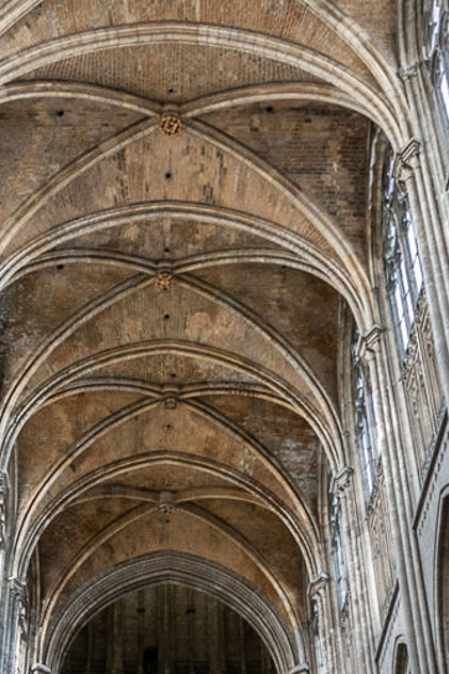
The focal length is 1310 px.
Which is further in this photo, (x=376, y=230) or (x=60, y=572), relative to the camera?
(x=60, y=572)

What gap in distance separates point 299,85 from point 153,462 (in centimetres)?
1336

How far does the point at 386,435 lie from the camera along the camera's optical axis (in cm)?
2161

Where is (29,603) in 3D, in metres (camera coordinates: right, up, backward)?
(-5.26, -7.18, -34.66)

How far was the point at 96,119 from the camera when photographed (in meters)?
24.8

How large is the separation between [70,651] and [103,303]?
16674mm

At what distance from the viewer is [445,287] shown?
682 inches

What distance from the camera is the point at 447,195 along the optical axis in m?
18.0

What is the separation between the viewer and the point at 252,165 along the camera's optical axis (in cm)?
2525

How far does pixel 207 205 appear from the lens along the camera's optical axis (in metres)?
26.3

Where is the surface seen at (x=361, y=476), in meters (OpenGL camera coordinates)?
(2.78, -2.82, -26.56)

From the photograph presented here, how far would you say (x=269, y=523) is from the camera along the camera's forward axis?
36260mm

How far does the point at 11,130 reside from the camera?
80.8 feet

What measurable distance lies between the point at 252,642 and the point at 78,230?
20435 mm

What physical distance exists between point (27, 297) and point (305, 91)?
8.49m

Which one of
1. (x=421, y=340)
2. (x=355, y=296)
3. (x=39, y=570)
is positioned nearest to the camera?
(x=421, y=340)

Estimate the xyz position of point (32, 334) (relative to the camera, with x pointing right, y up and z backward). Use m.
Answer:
(-4.22, 0.05, -28.68)

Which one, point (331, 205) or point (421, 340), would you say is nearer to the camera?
point (421, 340)

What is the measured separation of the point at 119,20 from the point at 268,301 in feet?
27.7

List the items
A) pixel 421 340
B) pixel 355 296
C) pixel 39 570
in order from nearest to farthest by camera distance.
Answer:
1. pixel 421 340
2. pixel 355 296
3. pixel 39 570

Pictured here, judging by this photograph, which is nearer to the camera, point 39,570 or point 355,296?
point 355,296

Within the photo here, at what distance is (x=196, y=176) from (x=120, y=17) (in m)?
4.42

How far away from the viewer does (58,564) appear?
35999 mm
